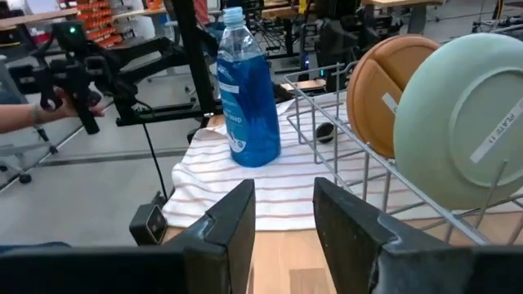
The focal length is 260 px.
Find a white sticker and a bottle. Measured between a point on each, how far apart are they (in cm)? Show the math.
White sticker: pixel (516, 110), depth ≈ 26.3 cm
Bottle: pixel (243, 73), depth ≈ 43.5 cm
Difference across the image ≈ 29.9 cm
Depth difference = 43.5 - 26.3 = 17.2 cm
Straight-line distance = sqrt(difference across the image^2 + depth difference^2) = sqrt(29.9^2 + 17.2^2) = 34.5 cm
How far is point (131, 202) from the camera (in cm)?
164.0
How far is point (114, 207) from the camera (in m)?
1.622
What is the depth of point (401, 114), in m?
0.271
